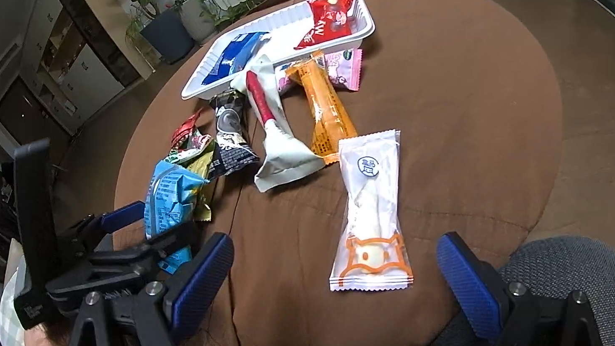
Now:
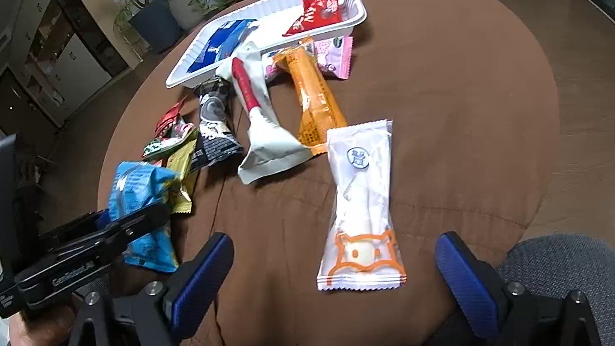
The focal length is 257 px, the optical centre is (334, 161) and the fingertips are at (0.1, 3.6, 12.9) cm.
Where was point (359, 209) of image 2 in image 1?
[369, 215]
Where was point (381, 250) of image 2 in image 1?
[389, 253]
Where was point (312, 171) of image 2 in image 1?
[325, 180]
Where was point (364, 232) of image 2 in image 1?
[374, 236]
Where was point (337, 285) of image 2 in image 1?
[348, 286]
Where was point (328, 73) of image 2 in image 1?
[338, 85]
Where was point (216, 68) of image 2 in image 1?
[231, 81]
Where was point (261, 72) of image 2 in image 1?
[274, 84]
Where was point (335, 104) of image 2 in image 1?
[346, 116]
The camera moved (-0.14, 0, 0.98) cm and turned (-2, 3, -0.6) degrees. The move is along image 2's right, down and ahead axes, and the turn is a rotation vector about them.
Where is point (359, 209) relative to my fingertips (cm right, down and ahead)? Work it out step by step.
Match in image 1: (369, 215)
Lens distortion: small
Corrected for the turn = (369, 215) rotated by (2, -3, 0.6) degrees = (355, 206)
Shift in x = 355 - 359 = -4 px, too small to triangulate
Depth ≈ 13.6 cm
Right of the camera = (x - centre x) · depth / focal length = (359 - 334) · 13.6 / 257 = 1.3 cm
Down from the camera = (y - centre y) · depth / focal length = (209 - 161) · 13.6 / 257 = 2.5 cm
From the fingertips = (right, down, depth) - fingertips = (1.3, 2.5, 13.6) - (0.1, 3.6, 12.9) = (1.2, -1.1, 0.7) cm
Would the fingertips close on that exact spot? maybe
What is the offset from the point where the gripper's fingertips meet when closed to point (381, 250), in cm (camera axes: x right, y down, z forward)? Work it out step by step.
Match in image 1: (389, 253)
Lens distortion: small
Corrected for the turn = (389, 253) rotated by (2, -3, 0.6) degrees = (374, 243)
Shift in x = 374 - 381 = -7 px, too small to triangulate
Depth ≈ 12.3 cm
Right of the camera ≈ 2.4 cm
Down from the camera ≈ 4.5 cm
From the fingertips = (right, down, depth) - fingertips = (2.4, 4.5, 12.3) - (0.1, 3.6, 12.9) = (2.3, 0.9, -0.6) cm
Would the fingertips close on that exact spot? maybe
